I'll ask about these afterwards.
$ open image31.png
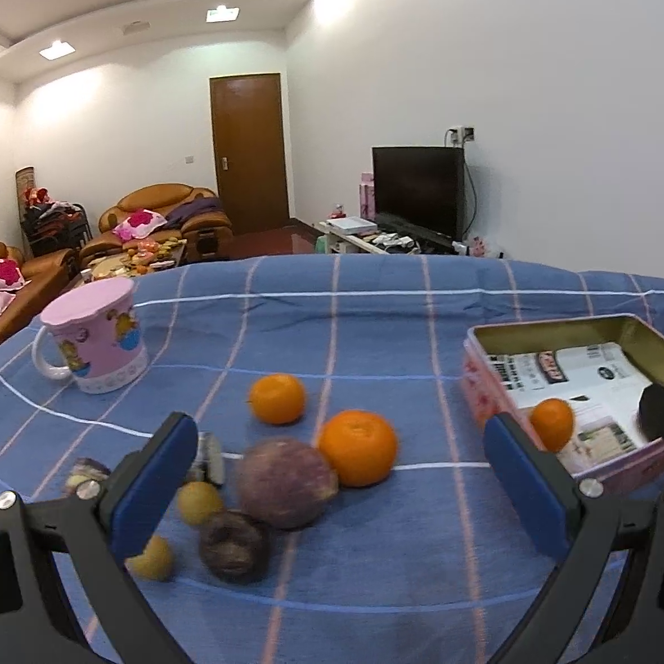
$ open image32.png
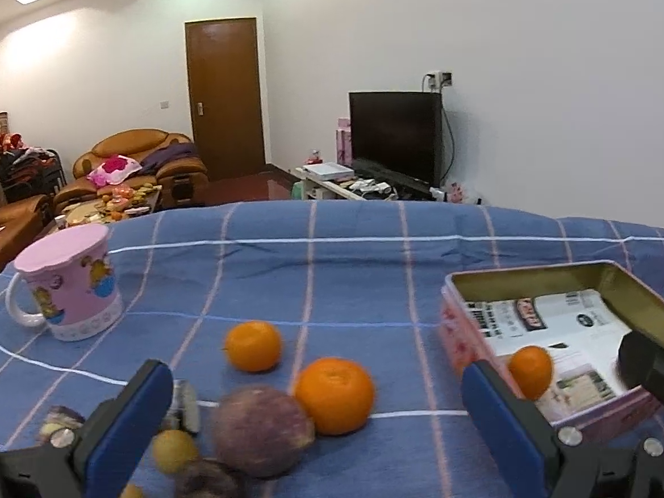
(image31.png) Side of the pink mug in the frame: left.
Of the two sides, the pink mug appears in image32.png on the left.
